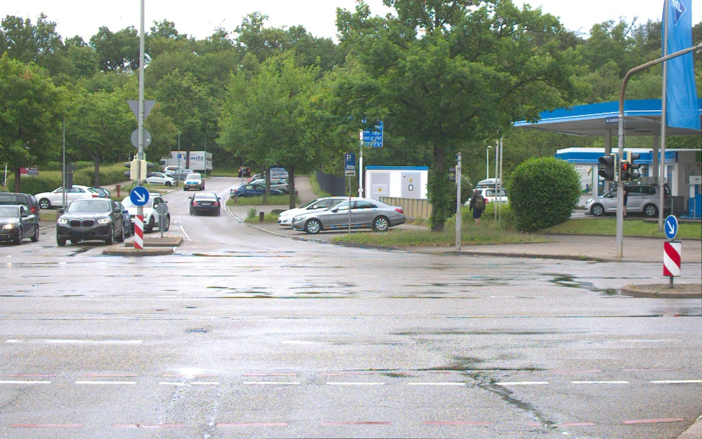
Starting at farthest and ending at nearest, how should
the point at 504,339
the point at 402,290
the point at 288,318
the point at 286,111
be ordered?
the point at 286,111, the point at 402,290, the point at 288,318, the point at 504,339

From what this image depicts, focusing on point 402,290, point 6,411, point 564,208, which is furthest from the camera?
point 564,208

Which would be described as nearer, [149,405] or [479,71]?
[149,405]

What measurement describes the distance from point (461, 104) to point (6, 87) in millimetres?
31483

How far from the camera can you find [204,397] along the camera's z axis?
9.91 metres

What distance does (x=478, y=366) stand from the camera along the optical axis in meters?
11.9

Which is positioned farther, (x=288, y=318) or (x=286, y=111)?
(x=286, y=111)

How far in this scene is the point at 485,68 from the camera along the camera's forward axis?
41.0m

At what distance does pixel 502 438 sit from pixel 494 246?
1309 inches

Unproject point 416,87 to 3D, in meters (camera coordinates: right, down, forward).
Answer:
(2.31, -4.28, 42.32)

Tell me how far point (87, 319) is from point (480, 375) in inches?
266

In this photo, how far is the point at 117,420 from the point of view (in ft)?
28.6

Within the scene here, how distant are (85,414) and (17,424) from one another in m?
0.60

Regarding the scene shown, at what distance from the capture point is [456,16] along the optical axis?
45.0m

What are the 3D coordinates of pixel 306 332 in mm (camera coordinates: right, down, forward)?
(-509, 1405, 15129)

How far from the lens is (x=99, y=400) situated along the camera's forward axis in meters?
9.71

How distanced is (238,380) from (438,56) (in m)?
30.9

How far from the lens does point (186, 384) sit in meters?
10.7

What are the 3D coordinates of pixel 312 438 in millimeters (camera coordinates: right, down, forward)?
(-238, 1439, 8133)

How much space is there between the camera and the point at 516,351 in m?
13.4

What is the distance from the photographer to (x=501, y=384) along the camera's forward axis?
1077 centimetres

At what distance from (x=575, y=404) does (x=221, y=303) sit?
9943mm

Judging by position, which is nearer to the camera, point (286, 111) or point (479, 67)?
point (479, 67)
